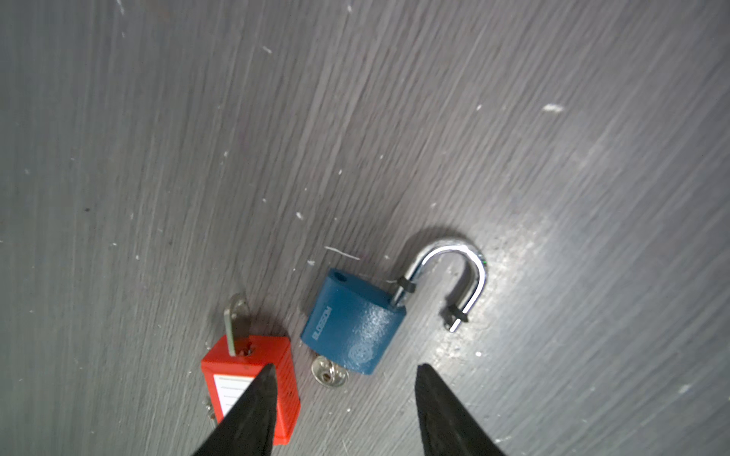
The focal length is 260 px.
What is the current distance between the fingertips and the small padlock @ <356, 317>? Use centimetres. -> Roughly 2.1 cm.
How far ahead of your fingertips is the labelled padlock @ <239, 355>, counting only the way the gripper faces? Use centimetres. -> Roughly 2.2 cm.
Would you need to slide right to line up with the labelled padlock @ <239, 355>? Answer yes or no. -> No.
